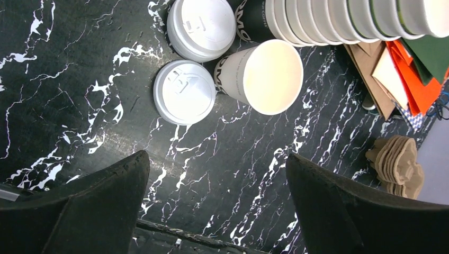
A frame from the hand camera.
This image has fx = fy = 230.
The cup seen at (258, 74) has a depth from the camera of 25.9 cm.
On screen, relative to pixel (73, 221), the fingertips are higher.
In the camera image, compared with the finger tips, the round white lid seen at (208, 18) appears higher.
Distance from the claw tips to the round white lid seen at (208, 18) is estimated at 21.1 cm.
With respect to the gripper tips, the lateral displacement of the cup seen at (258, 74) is 4.5 cm right.
